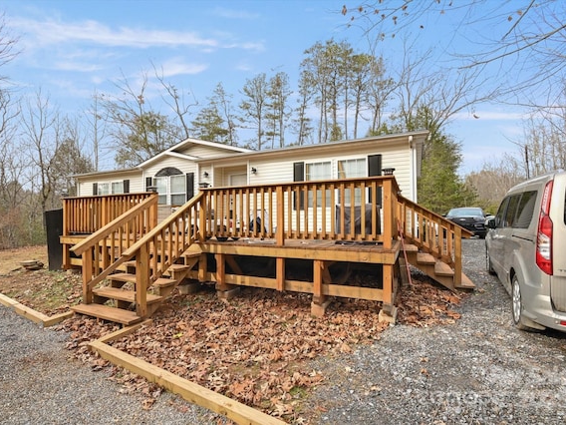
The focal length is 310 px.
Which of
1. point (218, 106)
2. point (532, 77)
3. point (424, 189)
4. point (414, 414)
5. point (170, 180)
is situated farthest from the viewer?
point (218, 106)

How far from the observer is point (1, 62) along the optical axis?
14.5 metres

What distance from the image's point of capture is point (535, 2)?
9.36 feet

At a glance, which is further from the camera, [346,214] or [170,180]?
[170,180]

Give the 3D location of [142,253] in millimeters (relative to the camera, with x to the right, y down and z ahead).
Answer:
(-1763, 518, 3841)

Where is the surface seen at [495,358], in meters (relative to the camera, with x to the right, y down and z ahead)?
(1.88, 1.29, 2.81)

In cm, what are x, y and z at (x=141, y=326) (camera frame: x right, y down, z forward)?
(-174, 139, 373)

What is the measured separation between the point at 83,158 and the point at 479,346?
23665mm

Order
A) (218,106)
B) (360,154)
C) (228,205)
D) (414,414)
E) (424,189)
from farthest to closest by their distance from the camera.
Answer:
1. (218,106)
2. (424,189)
3. (360,154)
4. (228,205)
5. (414,414)

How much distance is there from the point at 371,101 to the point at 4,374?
20.8 metres

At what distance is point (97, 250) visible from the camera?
4.52 m

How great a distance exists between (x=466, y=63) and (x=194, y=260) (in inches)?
166

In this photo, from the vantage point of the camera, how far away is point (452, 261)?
507 cm

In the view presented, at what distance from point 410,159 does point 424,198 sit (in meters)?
9.76

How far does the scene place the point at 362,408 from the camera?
2182 mm

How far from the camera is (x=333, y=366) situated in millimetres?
2779

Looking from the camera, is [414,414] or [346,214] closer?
[414,414]

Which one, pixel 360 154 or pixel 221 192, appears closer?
pixel 221 192

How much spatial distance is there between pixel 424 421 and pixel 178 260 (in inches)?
154

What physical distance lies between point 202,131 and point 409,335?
20937 millimetres

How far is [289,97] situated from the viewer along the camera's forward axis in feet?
70.0

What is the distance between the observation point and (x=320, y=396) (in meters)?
2.34

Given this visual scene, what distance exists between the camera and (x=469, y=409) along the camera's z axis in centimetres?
214
